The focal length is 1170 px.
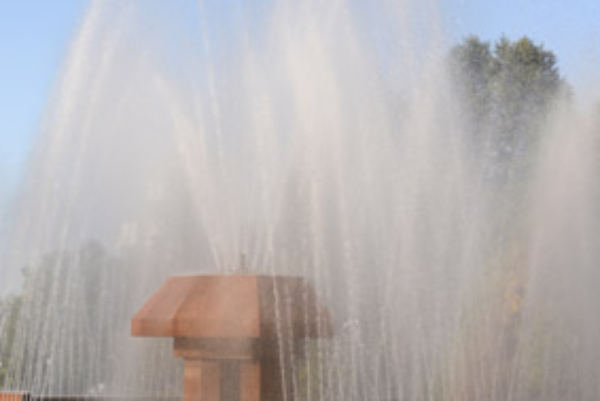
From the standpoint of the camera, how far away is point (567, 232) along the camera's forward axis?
96.8ft

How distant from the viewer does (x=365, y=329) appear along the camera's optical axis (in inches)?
1974

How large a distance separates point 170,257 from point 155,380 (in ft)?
44.0

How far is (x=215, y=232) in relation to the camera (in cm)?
2260

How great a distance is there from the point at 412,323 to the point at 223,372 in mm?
31015

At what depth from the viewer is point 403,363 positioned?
52.0 m

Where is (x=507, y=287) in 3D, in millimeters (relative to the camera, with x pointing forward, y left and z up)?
(48766, -8398, -3535)

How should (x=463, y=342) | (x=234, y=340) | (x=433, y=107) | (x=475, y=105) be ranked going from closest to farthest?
(x=234, y=340) → (x=433, y=107) → (x=463, y=342) → (x=475, y=105)

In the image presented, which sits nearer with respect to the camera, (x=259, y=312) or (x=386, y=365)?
(x=259, y=312)

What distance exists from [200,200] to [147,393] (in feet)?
93.0

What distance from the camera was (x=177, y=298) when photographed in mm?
20616

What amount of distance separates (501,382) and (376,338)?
603 centimetres

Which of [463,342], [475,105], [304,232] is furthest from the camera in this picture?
[475,105]

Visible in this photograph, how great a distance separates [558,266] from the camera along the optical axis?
134 ft

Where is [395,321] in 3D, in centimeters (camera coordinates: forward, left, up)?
(5082, -404, -518)

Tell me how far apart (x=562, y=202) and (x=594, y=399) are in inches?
878

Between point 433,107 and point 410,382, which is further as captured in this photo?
point 410,382

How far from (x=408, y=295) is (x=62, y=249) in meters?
23.8

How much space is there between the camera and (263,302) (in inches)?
786

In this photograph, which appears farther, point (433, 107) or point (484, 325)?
point (484, 325)

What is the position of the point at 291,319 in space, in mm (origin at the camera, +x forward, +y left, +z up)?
(19948, 153, -2015)

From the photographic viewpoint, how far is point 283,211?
24.0m

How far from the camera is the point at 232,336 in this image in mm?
19615
